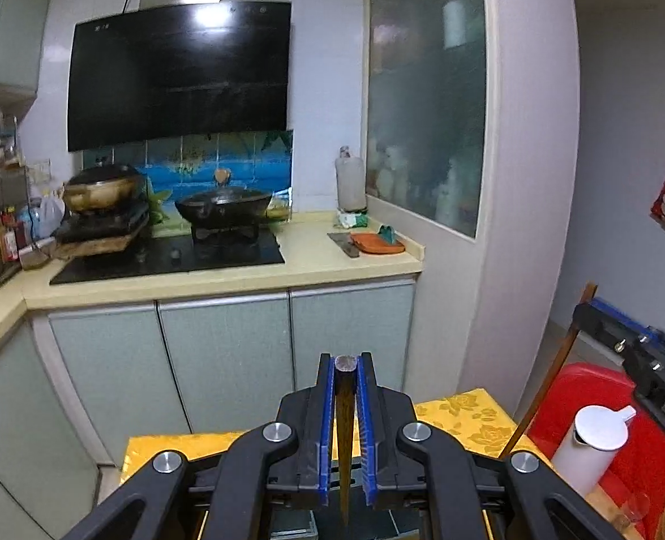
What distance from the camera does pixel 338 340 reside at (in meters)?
1.026

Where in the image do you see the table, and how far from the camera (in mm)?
(460,414), 551 mm

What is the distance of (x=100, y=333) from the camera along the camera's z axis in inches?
31.72

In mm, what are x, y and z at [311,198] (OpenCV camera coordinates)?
(-87, -295, 1430)

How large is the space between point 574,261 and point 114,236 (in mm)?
2345

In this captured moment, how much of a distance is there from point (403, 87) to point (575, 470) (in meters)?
1.164

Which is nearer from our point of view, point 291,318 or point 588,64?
point 291,318

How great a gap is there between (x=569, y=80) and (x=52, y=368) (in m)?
1.672

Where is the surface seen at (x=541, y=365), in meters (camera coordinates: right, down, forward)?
(1.174, 0.529, 1.655)

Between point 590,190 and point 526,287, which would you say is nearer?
point 526,287

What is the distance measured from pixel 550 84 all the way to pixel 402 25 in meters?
0.574

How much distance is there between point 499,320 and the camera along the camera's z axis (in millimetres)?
817

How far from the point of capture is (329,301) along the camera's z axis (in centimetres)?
97.0

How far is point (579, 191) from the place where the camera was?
5.577 ft

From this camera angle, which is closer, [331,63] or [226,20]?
[226,20]

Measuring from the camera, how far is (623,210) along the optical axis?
1415 mm

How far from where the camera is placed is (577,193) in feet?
5.639

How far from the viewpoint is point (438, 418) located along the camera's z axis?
0.548 metres
